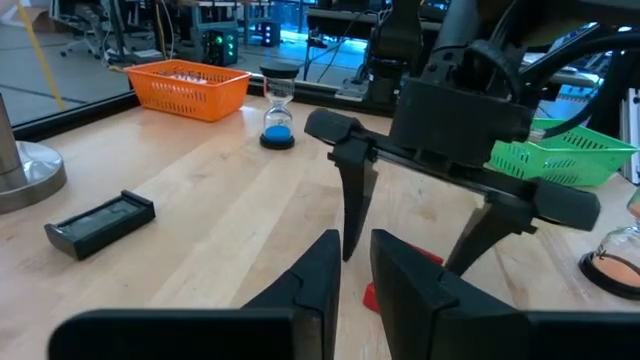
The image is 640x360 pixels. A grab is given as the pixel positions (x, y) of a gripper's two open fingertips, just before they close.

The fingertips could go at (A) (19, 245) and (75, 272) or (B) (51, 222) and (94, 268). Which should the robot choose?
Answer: B

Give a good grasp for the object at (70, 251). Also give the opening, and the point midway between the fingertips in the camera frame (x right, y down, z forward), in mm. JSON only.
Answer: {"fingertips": [[79, 210], [139, 244]], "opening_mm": 72, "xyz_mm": [-163, 33, 244]}

